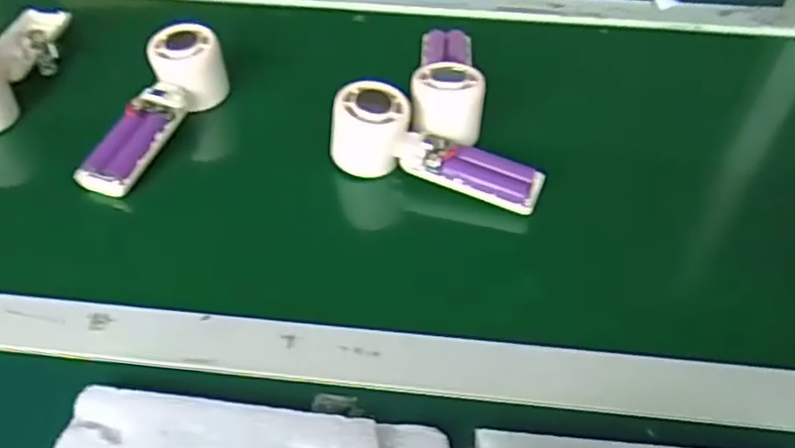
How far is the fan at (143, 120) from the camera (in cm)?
55.0
